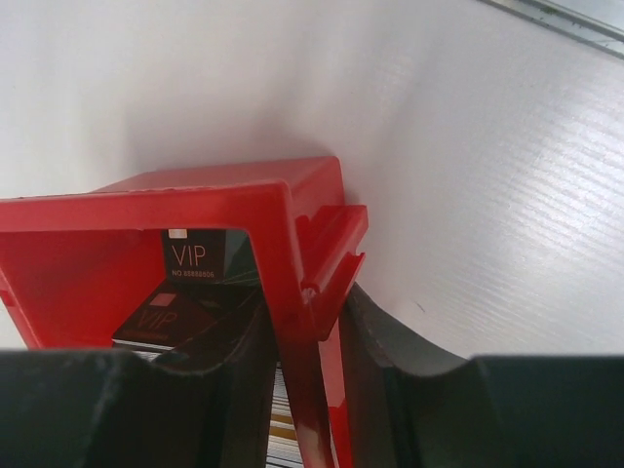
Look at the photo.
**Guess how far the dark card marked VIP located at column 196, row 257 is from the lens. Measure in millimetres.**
177 millimetres.

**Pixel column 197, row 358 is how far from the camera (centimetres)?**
7.3 centimetres.

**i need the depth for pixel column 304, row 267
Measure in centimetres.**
11.1 centimetres.

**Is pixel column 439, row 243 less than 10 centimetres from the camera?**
No.

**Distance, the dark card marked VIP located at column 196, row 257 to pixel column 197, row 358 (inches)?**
4.3 inches.

